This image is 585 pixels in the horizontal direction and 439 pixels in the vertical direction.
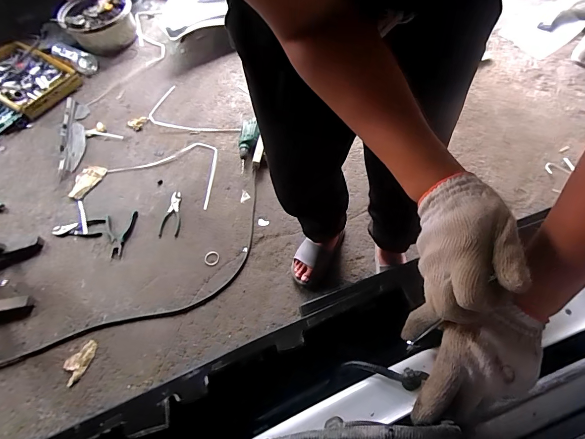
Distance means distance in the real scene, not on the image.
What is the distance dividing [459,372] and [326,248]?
0.810 metres

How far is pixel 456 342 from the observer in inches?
12.02

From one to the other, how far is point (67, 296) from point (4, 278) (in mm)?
285

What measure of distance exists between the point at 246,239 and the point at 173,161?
1.670 feet

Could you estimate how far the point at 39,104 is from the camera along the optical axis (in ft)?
5.392

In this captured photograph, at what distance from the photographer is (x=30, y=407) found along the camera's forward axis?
3.642 feet

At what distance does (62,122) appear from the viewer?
1.568 meters

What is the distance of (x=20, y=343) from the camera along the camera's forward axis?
1221 millimetres

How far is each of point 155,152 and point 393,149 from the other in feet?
4.459

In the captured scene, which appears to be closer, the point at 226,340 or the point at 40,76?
the point at 226,340

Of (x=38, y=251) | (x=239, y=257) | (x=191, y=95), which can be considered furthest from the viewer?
(x=191, y=95)

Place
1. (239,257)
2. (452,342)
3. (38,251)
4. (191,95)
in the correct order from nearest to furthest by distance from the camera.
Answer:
(452,342), (239,257), (38,251), (191,95)

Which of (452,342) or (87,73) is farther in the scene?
(87,73)

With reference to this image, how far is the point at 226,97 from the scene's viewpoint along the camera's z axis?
159.0 cm

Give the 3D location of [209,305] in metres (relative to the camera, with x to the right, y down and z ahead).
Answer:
(-0.271, 0.292, 1.140)

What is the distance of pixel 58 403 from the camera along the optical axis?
1087mm

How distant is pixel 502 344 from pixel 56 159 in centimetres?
176.4

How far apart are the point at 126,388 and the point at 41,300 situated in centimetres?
49.7

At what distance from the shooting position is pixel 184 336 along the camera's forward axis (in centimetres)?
110.8

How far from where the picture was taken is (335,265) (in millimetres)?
1139

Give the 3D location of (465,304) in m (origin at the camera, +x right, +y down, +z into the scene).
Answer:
(0.146, 0.072, 0.263)

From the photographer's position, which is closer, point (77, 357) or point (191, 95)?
point (77, 357)

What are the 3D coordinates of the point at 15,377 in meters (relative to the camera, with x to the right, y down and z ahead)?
(-0.890, 0.515, 1.153)
